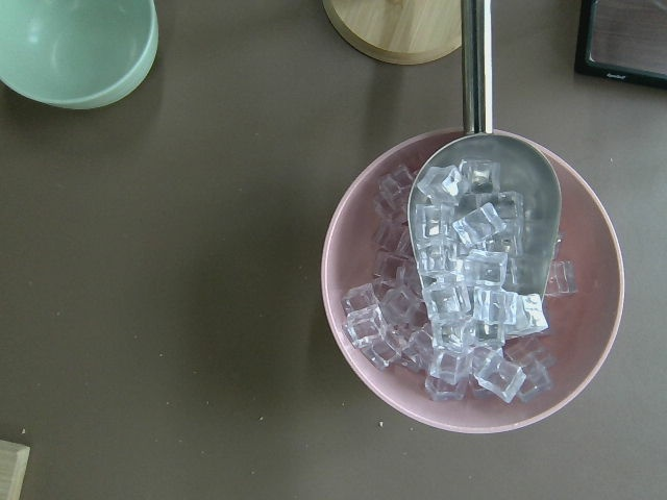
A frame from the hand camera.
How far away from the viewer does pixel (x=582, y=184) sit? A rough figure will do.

About 29 centimetres

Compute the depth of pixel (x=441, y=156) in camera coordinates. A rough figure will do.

About 28 centimetres

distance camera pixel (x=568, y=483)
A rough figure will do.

About 38 centimetres

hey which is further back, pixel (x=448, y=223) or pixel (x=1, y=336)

Pixel (x=1, y=336)

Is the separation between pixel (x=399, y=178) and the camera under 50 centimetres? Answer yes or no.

Yes

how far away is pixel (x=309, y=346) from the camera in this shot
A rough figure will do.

About 40 centimetres

